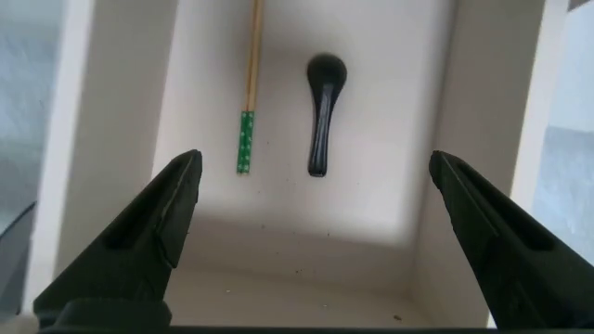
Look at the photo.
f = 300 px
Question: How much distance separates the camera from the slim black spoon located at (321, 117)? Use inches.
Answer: Around 13.5 inches.

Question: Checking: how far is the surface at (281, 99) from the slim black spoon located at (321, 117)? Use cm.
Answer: Around 5.3 centimetres.

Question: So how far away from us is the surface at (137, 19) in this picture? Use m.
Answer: Around 0.285 metres.

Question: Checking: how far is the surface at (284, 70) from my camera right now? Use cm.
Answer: Around 35.2 centimetres.

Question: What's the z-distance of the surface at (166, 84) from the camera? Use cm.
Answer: Around 35.8 centimetres.

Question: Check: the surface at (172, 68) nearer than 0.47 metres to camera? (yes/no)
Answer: Yes.

